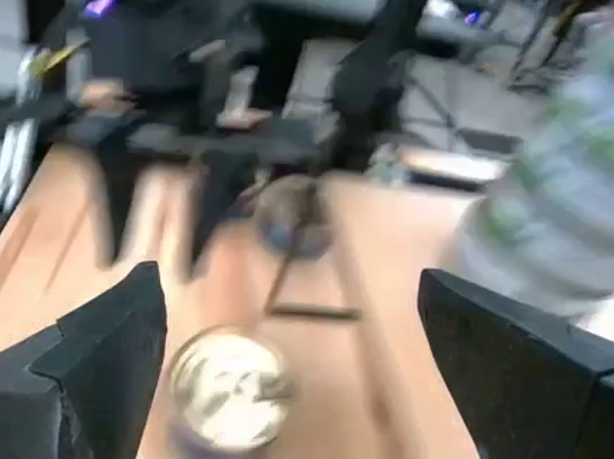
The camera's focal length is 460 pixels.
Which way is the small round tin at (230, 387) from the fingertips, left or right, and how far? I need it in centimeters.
2.6 left

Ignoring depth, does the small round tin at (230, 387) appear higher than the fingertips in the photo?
no

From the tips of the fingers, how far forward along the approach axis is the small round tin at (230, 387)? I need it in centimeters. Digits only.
13.4

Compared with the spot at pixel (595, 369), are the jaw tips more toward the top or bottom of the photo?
top

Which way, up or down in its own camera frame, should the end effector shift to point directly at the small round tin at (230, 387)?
down

